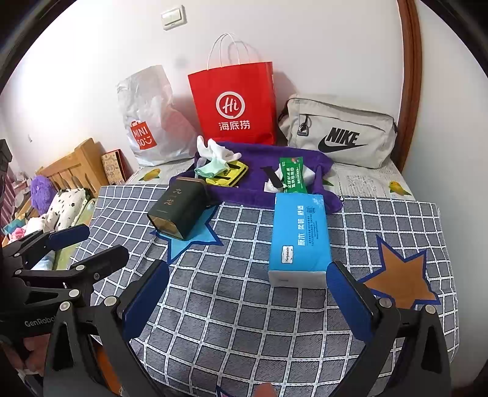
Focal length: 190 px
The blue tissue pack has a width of 8.4 centimeters.
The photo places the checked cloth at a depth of 23.6 centimeters.
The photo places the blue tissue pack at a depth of 25.9 centimeters.
